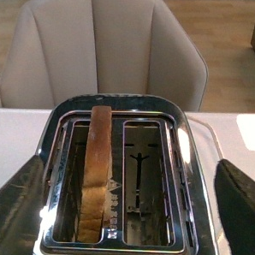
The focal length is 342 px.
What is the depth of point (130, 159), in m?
0.392
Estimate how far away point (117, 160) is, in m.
0.315
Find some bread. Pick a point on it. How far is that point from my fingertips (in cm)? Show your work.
Where the fingertips would meet: pixel (126, 169), depth ≈ 10.0 cm
Bread: pixel (97, 170), depth ≈ 26.6 cm
Forward = object depth − fingertip depth = 26.6 − 10.0 = 16.6 cm
Right of the fingertips ≈ -1.0 cm
Down from the fingertips ≈ 3.8 cm
Distance = √(forward² + right² + down²) = √(16.6² + (-1.0)² + 3.8²) = 17.1 cm
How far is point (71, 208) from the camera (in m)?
0.292
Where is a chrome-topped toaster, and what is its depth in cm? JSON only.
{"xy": [121, 247], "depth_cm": 24.1}
